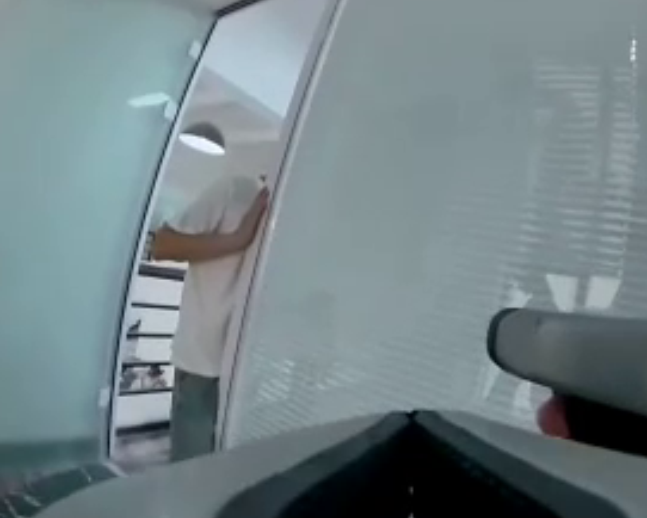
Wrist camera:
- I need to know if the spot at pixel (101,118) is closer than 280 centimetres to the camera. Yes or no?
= Yes.
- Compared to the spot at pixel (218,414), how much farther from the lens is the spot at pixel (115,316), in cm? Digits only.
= 63.3
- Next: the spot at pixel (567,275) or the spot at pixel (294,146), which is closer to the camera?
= spot at pixel (567,275)
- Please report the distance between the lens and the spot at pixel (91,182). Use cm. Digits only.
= 154.1
